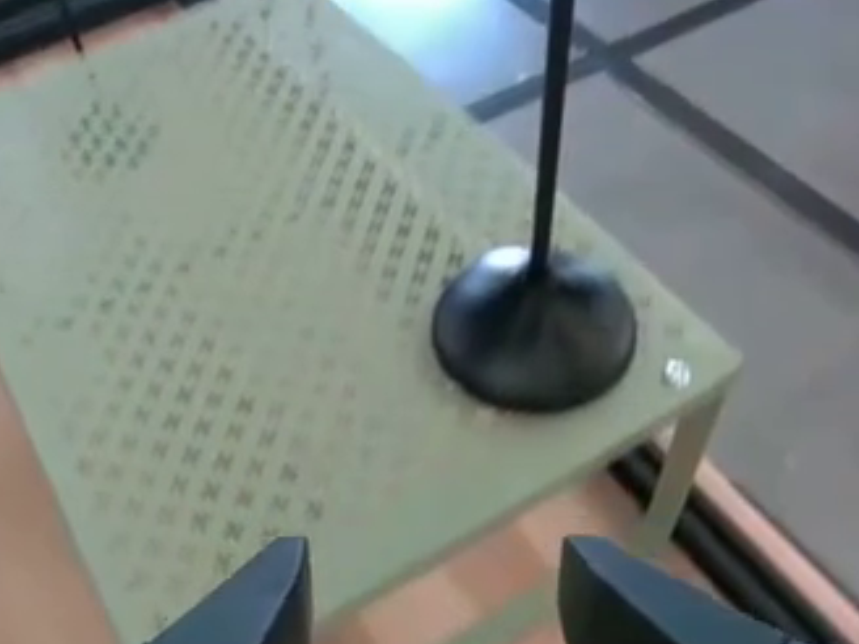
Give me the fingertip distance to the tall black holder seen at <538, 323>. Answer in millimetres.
about 174mm
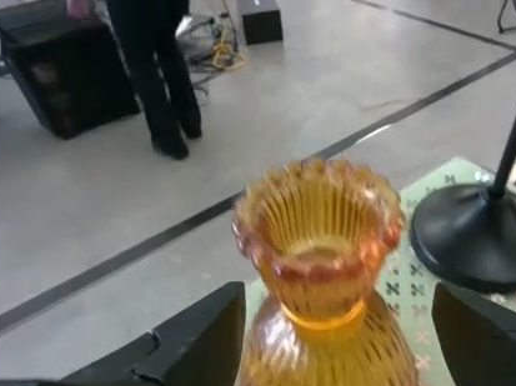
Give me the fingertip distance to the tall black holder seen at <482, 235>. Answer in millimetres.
about 99mm
